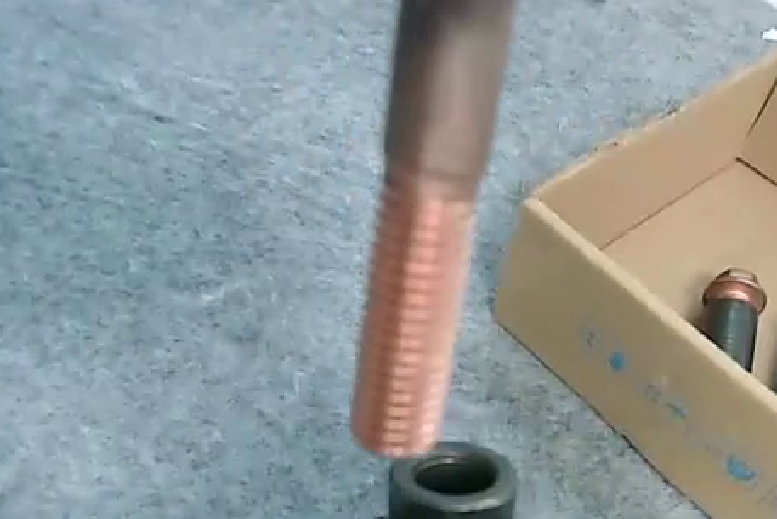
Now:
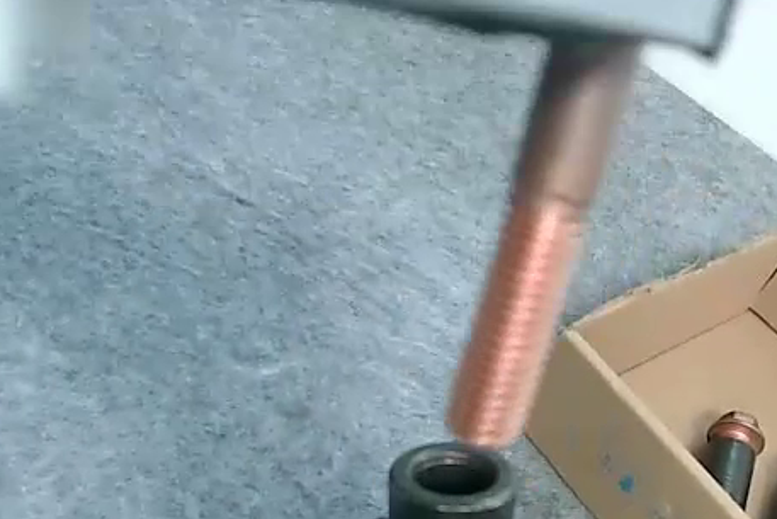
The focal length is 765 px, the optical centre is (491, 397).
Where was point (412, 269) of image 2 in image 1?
[359, 166]
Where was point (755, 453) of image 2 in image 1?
[757, 311]
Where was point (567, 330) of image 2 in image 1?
[526, 199]
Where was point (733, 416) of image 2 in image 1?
[729, 274]
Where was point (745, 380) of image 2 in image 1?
[740, 236]
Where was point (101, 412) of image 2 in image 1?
[34, 366]
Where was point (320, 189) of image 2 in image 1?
[247, 93]
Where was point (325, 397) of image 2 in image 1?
[278, 316]
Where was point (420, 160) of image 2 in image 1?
[355, 47]
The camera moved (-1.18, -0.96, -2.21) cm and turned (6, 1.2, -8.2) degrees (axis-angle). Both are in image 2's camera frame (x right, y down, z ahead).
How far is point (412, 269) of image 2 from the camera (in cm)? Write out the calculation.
Match in image 1: (359, 166)
Lens distortion: small
Corrected for the turn = (359, 166) rotated by (-6, -1.2, 8.2) degrees = (374, 233)
Shift in x = 374 - 412 = -38 px
Pixels from centre = 374 - 491 = -117 px
Depth = (focal length · move right - pixels from centre · move ahead) / shift = (765 · (-1.18) - (-117) · (-2.21)) / (-38) = (-902.7 - 258.57) / (-38) = -1161.27 / (-38) = 30.6 cm
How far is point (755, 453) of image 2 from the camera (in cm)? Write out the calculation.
Match in image 1: (757, 311)
Lens distortion: small
Corrected for the turn = (757, 311) rotated by (-6, -1.2, 8.2) degrees = (742, 429)
Shift in y = 429 - 453 = -24 px
Pixels from centre = 429 - 397 = 32 px
Depth = (focal length · move down - pixels from centre · move ahead) / shift = (765 · (-0.96) - 32 · (-2.21)) / (-24) = (-734.4 - (-70.72)) / (-24) = -663.68 / (-24) = 27.7 cm
